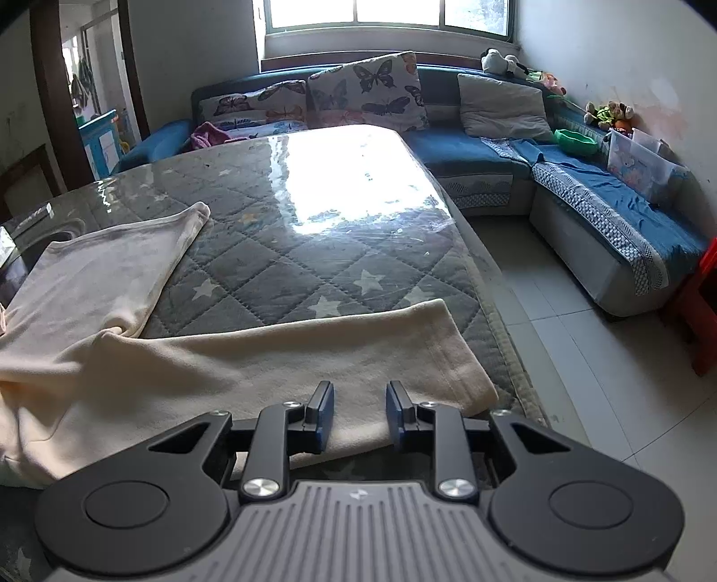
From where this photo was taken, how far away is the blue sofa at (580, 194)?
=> Roughly 110 centimetres.
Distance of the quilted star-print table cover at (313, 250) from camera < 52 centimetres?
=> Yes.
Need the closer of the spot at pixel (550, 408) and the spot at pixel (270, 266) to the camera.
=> The spot at pixel (550, 408).
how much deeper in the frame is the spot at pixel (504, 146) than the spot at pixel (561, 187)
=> Roughly 30 centimetres.
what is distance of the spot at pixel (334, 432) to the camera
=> Roughly 16 centimetres.
